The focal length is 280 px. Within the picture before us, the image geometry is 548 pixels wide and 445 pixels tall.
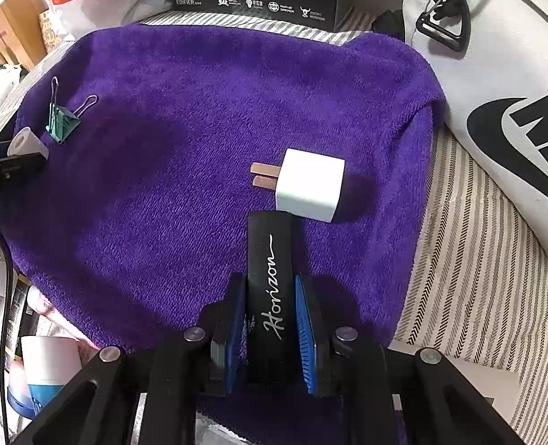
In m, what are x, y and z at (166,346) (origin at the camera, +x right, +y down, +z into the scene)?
(-0.031, 0.037, 0.070)

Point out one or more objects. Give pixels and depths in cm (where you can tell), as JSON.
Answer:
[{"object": "purple towel", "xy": [184, 193], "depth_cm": 15.0}, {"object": "white spool", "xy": [26, 143]}, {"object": "green binder clip", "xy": [61, 124], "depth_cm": 16.4}, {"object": "white plug adapter", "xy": [310, 187], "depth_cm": 11.9}]

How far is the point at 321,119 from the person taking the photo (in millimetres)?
166

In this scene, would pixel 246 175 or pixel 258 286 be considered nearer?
pixel 258 286

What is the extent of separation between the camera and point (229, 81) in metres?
0.185

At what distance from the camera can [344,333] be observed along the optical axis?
0.257ft

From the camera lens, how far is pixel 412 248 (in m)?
0.101

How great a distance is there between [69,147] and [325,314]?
0.219 meters

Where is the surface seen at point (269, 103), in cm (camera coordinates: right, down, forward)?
(-0.3, -8.0, 17.4)

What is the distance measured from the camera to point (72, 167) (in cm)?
16.3

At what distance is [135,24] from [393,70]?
0.759 ft

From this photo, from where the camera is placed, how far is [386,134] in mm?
146

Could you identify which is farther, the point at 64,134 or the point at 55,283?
the point at 64,134

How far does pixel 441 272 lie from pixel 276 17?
10.94 inches

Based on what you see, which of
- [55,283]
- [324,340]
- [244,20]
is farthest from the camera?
[244,20]

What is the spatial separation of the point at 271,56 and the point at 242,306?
0.163 meters

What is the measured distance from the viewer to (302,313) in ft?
0.313

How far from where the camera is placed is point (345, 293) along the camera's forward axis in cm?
12.5
